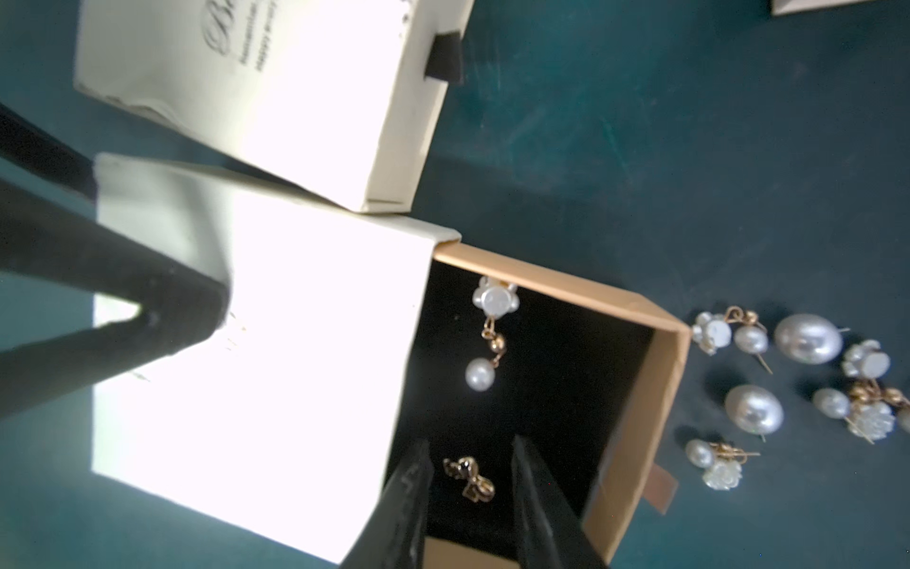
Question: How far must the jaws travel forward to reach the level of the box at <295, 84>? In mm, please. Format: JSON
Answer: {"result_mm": 24}

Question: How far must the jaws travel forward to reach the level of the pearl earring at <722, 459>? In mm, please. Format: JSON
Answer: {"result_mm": 10}

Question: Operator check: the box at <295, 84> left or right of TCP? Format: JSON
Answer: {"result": "left"}

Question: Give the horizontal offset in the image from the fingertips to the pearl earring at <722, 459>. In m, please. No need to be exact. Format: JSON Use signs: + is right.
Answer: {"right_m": 0.09}

